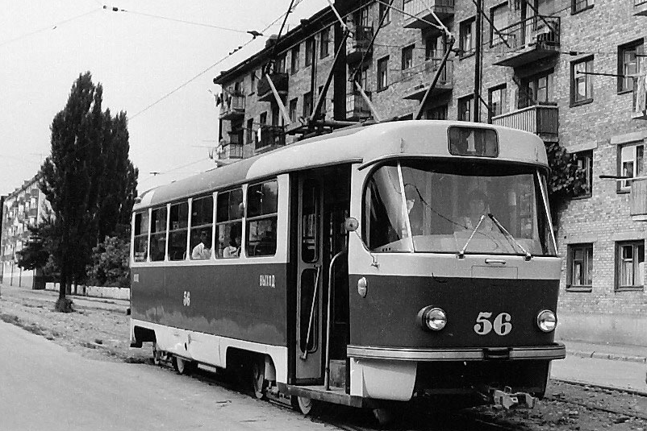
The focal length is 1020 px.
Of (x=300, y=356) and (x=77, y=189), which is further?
(x=77, y=189)

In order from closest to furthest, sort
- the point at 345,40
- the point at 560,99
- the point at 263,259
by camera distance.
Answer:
the point at 263,259
the point at 345,40
the point at 560,99

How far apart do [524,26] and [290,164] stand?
2569 centimetres

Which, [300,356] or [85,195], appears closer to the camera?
[300,356]

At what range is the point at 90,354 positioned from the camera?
20305 mm

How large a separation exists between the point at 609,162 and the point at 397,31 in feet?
55.9

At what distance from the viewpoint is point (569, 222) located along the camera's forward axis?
109 ft

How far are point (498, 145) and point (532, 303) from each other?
167 cm

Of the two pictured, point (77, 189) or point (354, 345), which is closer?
point (354, 345)

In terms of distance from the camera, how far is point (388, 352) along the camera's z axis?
32.3 ft

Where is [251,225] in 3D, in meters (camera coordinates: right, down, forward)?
(-0.91, 0.12, 12.88)

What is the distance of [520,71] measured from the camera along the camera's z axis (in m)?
36.2

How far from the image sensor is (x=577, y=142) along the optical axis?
3289cm

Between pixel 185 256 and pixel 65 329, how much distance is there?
1511 cm

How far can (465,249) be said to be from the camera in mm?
9979

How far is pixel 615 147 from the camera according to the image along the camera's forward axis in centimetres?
3105

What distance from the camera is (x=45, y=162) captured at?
50.8 meters

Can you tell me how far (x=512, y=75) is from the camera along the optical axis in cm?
3681

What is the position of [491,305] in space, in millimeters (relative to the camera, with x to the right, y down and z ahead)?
(1658, 890, 10040)

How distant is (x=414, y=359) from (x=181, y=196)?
24.5 ft

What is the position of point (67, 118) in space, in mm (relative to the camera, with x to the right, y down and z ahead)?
(-12837, -4857, 51381)

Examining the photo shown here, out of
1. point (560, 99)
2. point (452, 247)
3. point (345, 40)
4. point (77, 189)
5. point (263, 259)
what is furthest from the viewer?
point (77, 189)

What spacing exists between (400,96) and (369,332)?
35480 millimetres
